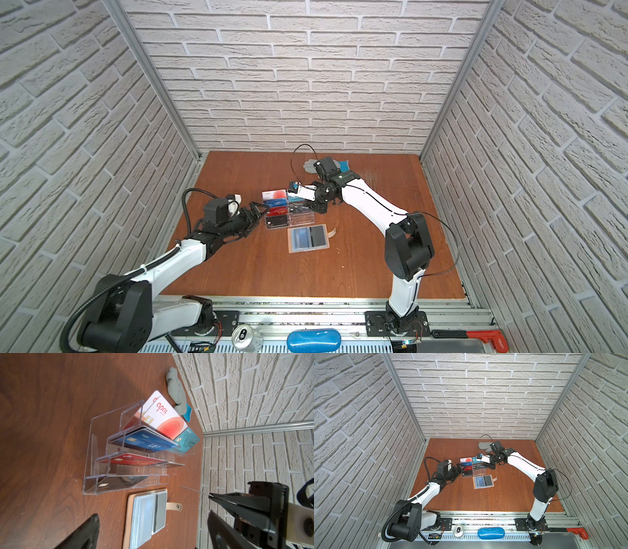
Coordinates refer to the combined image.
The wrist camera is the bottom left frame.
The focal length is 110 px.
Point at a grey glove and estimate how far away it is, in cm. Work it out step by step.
Position in the image: (175, 386)
Opposite edges: (168, 370), (184, 414)
Size in pixels = √((184 − 168)² + (414 − 370)²) = 47 px
Physical size ≈ 16.3 cm
Distance from the camera = focal length × physical size ÷ size in pixels = 110 × 16.3 ÷ 47 = 38.1 cm
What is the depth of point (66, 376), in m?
0.138
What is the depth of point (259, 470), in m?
0.647
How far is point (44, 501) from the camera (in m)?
0.121
